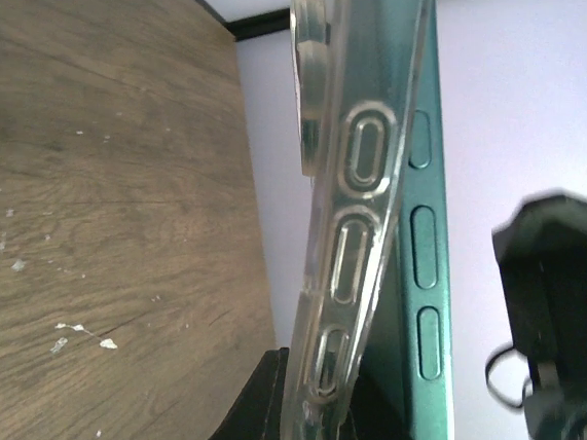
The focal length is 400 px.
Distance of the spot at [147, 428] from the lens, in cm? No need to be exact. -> Somewhere near 38cm.
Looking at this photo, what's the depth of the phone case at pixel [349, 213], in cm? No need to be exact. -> It's roughly 5cm from the lens.
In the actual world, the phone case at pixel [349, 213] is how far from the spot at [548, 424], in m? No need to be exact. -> Estimated: 0.17m.
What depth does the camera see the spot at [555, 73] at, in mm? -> It's about 644mm away.
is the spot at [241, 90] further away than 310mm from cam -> yes
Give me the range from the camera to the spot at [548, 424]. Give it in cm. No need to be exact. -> I'd estimate 16cm.
